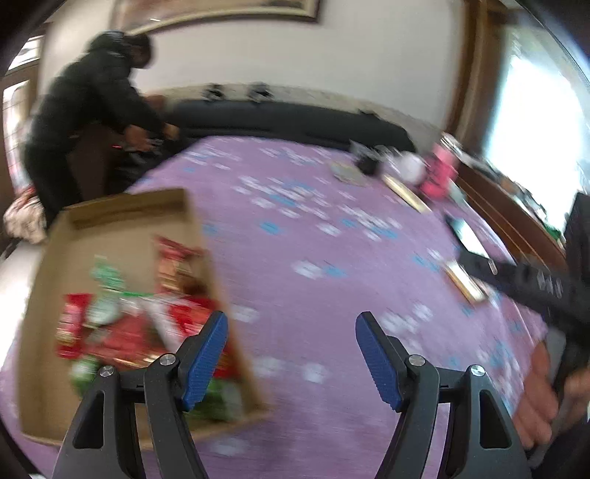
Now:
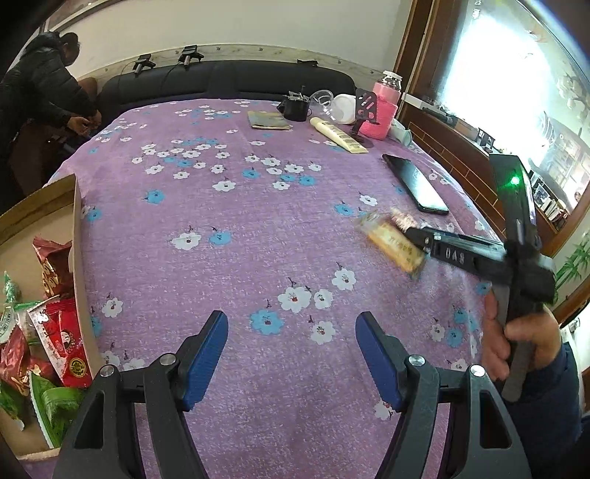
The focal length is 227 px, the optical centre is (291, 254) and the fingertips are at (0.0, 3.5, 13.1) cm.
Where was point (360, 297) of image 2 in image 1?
[435, 326]
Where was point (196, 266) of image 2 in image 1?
[321, 291]
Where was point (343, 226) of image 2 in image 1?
[421, 273]
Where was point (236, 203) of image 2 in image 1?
[343, 246]
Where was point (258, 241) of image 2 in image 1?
[364, 278]
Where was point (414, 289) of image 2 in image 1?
[472, 324]
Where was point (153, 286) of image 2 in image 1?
[285, 302]
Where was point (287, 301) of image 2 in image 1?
[387, 324]
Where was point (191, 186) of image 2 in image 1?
[300, 224]
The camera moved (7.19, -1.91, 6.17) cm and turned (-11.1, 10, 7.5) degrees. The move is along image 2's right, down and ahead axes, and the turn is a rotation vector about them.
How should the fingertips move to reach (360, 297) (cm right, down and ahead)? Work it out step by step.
Match in image 1: (435, 326)
Lens distortion: too large to triangulate
Depth: about 19.0 cm
Right of the camera: about 6.0 cm
Down from the camera: about 3.8 cm
From the fingertips = (right, down, depth) - fingertips = (6.0, 3.8, 19.0) - (0.0, 3.5, 13.1) = (6.0, 0.3, 5.9) cm
If I closed now, would that point be between the fingertips? no
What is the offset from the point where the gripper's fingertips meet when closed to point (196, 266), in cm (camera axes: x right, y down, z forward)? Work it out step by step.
Match in image 1: (321, 291)
Lens distortion: too large to triangulate
Depth: about 18.1 cm
Right of the camera: about -8.1 cm
Down from the camera: about 1.0 cm
From the fingertips = (right, down, depth) - fingertips = (-8.1, 1.0, 18.1) - (0.0, 3.5, 13.1) = (-8.1, -2.5, 5.0) cm
If I closed now, would that point be between the fingertips? no
